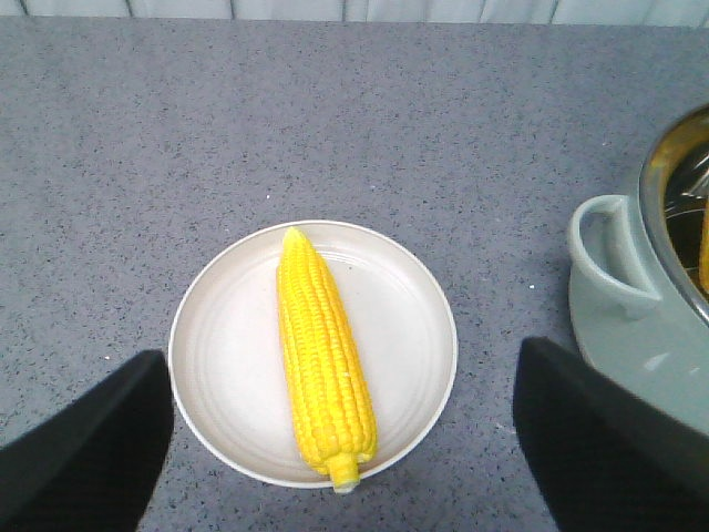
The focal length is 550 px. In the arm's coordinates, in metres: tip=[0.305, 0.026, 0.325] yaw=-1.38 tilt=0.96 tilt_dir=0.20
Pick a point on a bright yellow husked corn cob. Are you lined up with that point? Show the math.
Bright yellow husked corn cob: pixel (330, 405)
Where the gripper would land if lowered vertically: (339, 529)
Gap right in the image ≈ -0.006 m
Gap up in the image ≈ 0.059 m
Image right, in the arm's axes = (cos(yaw), sin(yaw)) = (cos(-1.38), sin(-1.38)) = (0.190, -0.982)
Image up, in the arm's axes = (-sin(yaw), cos(yaw)) = (0.982, 0.190)
Move = gap right * image right + gap up * image up = -0.006 * (0.190, -0.982) + 0.059 * (0.982, 0.190) = (0.057, 0.017) m
Target = tip + move = (0.305, 0.026) + (0.057, 0.017) = (0.362, 0.043) m
Length of the move = sqrt(0.057^2 + 0.017^2) = 0.059 m
Lined up (within 0.02 m)? 0.059 >= 0.02, so no
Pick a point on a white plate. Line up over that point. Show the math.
White plate: pixel (225, 357)
Where the gripper would land if lowered vertically: (339, 529)
Gap right in the image ≈ -0.081 m
Gap up in the image ≈ 0.108 m
Image right, in the arm's axes = (cos(yaw), sin(yaw)) = (cos(-1.38), sin(-1.38)) = (0.190, -0.982)
Image up, in the arm's axes = (-sin(yaw), cos(yaw)) = (0.982, 0.190)
Move = gap right * image right + gap up * image up = -0.081 * (0.190, -0.982) + 0.108 * (0.982, 0.190) = (0.091, 0.100) m
Target = tip + move = (0.305, 0.026) + (0.091, 0.100) = (0.396, 0.126) m
Length of the move = sqrt(0.091^2 + 0.100^2) = 0.135 m
Lined up before the move (within 0.02 m)? 0.135 >= 0.02, so no
